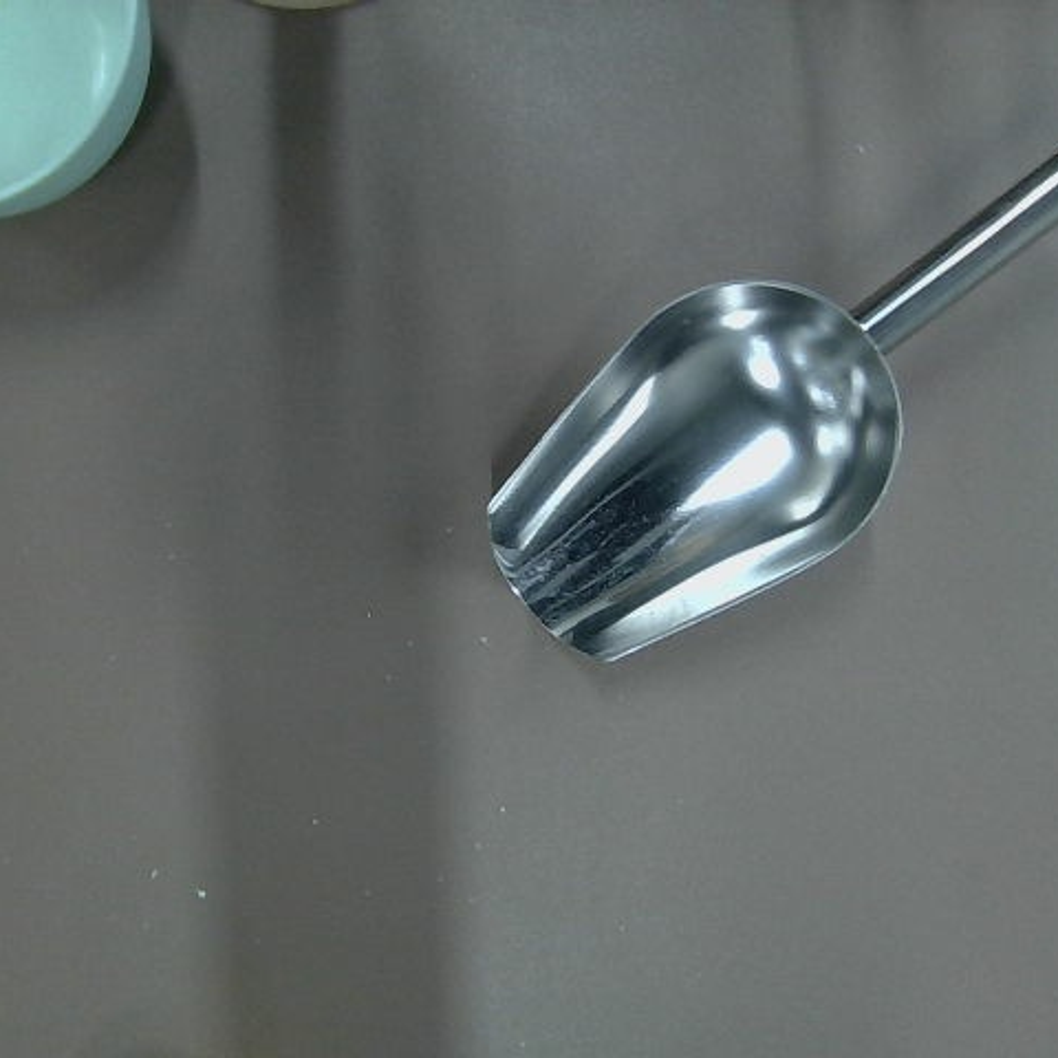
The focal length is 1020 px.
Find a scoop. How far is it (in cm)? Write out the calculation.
Position in the image: (702, 472)
Opposite edges: (772, 283), (885, 490)
Apparent size = sqrt((885 - 772)**2 + (490 - 283)**2) = 236 px
Actual size ~ 7.7 cm
Distance from the camera = focal length * actual size / apparent size = 1020 * 7.7 / 236 = 33.3 cm
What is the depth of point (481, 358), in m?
0.38
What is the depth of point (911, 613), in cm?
37.0
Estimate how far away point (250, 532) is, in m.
0.38
